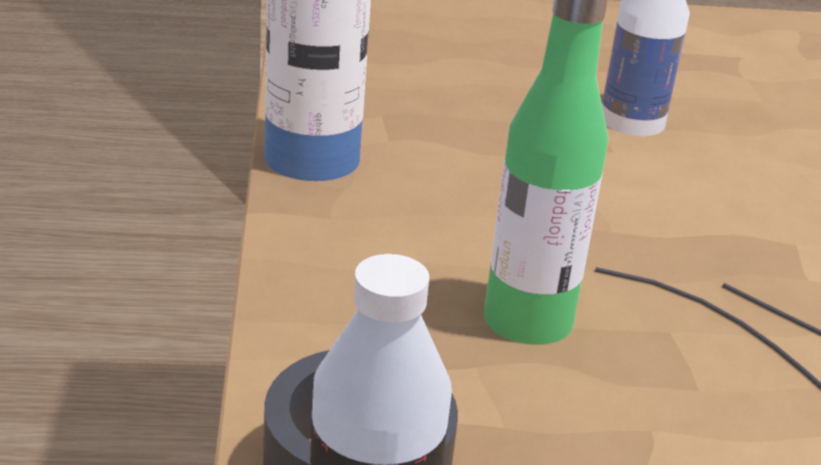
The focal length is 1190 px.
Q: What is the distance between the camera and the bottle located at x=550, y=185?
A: Around 70.4 centimeters
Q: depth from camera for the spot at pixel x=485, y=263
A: Around 84.3 centimeters
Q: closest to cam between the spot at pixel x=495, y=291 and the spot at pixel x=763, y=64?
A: The spot at pixel x=495, y=291
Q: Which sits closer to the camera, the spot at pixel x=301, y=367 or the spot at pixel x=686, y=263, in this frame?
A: The spot at pixel x=301, y=367
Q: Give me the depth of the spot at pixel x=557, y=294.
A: Around 74.8 centimeters
